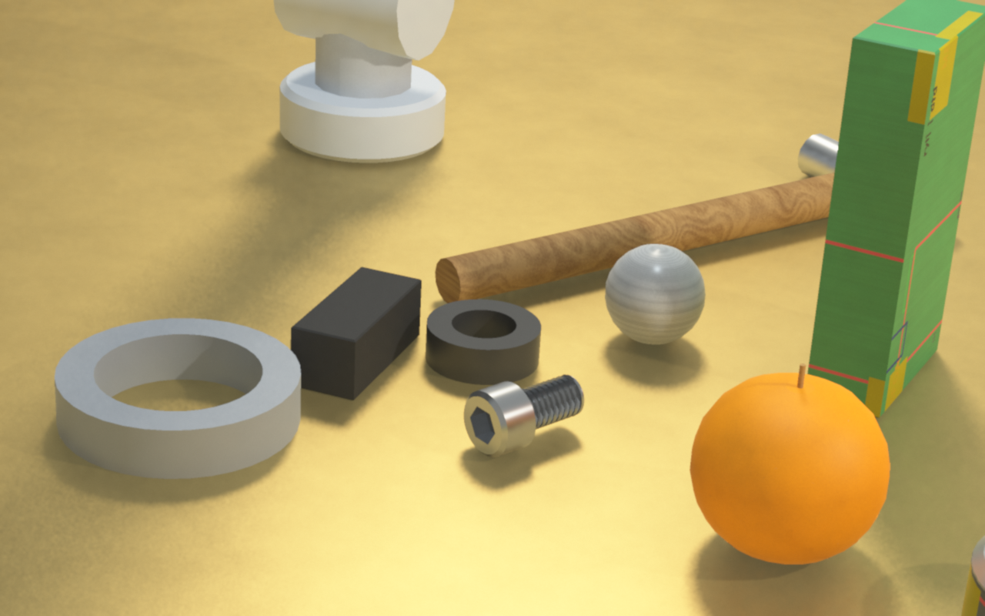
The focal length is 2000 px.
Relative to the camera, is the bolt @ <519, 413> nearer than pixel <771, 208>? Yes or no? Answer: Yes
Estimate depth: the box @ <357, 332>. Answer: Around 0.936 meters
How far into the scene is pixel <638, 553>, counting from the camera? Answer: Around 0.835 meters
